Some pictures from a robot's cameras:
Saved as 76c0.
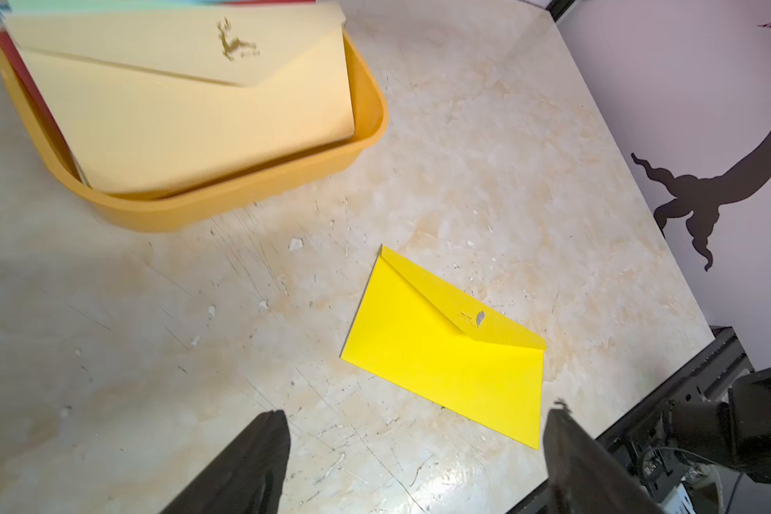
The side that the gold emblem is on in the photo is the left.
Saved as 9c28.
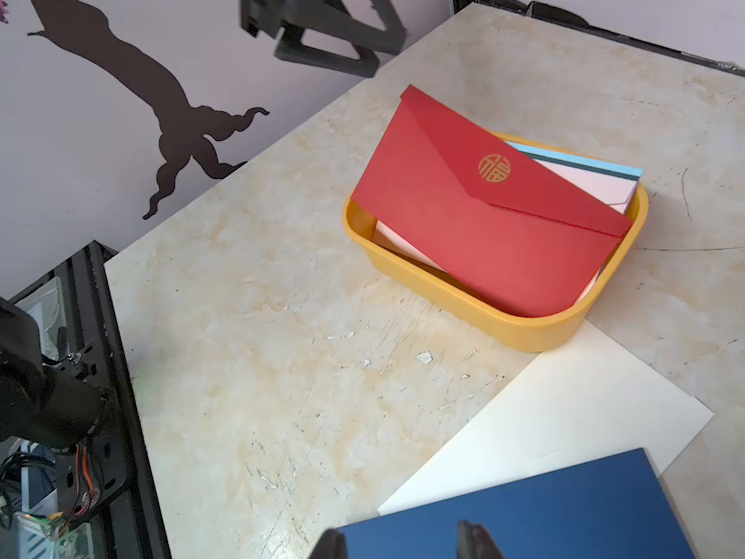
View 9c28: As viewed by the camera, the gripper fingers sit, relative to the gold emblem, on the left.
